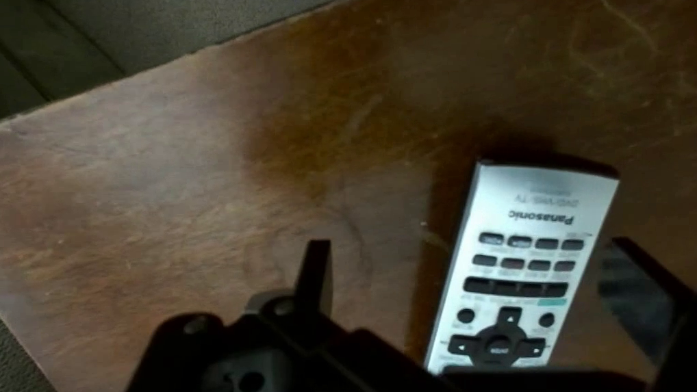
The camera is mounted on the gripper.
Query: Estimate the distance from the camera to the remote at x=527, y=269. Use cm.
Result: 18.1 centimeters
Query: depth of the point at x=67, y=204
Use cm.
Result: 18.4 centimeters
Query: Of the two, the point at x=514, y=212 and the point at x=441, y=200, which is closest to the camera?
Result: the point at x=514, y=212
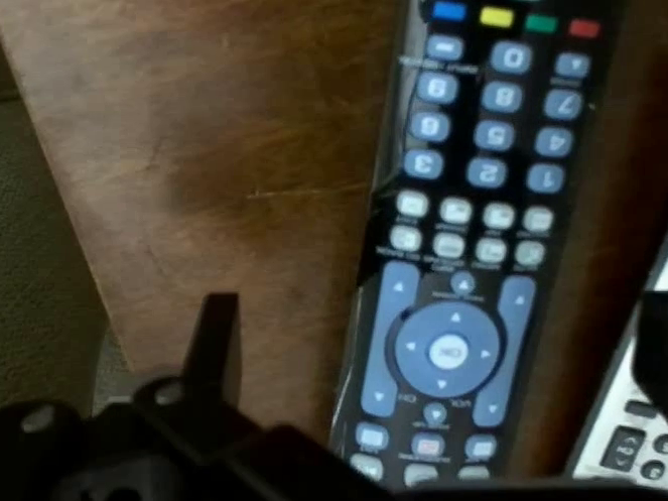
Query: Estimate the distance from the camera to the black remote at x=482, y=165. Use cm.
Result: 16.7 centimeters
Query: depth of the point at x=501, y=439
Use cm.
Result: 19.4 centimeters
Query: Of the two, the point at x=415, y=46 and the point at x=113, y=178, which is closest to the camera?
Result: the point at x=415, y=46
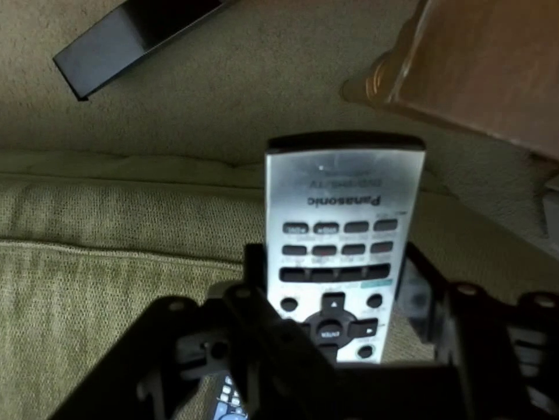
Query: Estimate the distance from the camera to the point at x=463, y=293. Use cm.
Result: 12.6 centimeters
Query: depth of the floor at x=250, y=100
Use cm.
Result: 77.0 centimeters
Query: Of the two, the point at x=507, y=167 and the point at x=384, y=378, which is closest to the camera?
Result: the point at x=384, y=378
